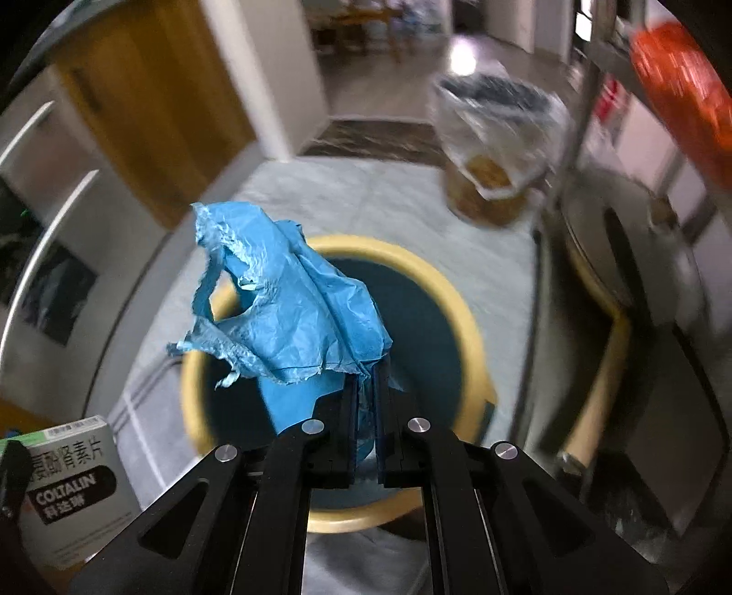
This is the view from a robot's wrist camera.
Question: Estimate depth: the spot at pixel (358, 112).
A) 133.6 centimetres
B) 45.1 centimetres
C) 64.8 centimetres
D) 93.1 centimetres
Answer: D)

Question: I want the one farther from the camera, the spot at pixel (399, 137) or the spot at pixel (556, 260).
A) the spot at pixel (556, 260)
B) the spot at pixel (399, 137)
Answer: B)

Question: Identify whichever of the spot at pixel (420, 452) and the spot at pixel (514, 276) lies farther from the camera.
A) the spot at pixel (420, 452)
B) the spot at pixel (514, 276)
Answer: B)

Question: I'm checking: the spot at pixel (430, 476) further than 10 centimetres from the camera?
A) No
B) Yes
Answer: A)

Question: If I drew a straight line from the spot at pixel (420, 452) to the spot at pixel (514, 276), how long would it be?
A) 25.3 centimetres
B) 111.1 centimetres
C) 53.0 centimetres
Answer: C)

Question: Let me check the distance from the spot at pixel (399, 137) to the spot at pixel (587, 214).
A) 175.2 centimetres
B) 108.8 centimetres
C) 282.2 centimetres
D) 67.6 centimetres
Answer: D)

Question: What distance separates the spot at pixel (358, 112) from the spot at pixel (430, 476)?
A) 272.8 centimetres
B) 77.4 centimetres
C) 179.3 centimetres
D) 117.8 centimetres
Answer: D)

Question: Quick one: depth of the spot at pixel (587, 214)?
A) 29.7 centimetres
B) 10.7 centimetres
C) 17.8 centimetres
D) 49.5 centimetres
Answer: A)

